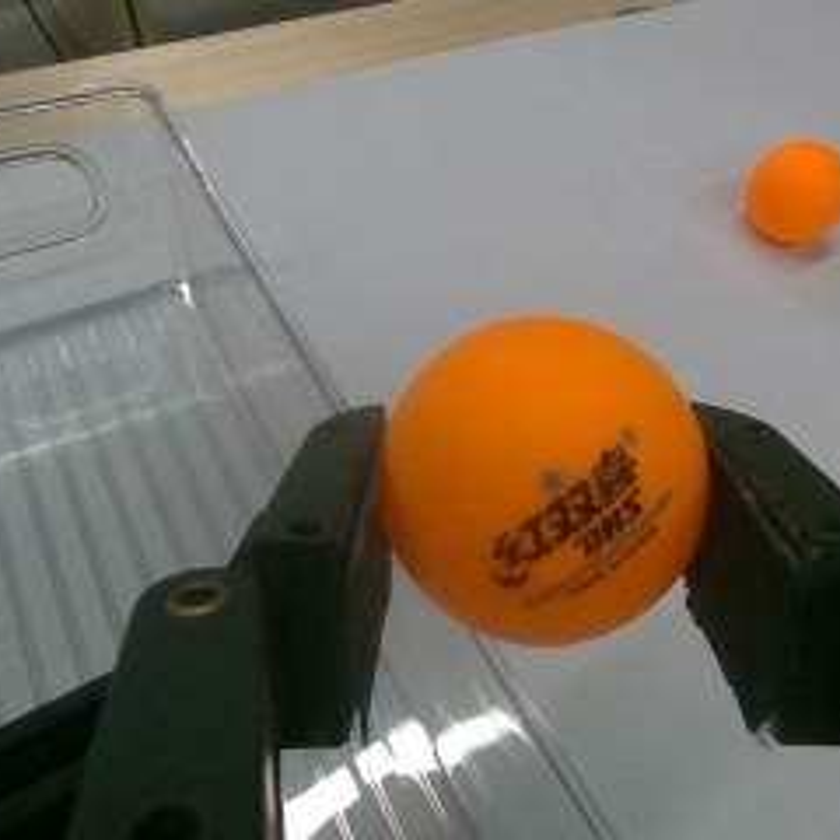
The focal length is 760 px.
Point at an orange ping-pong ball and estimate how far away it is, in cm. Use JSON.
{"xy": [547, 460], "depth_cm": 6.8}
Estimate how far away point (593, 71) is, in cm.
38.9
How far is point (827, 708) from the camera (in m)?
0.072
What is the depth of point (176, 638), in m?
0.062
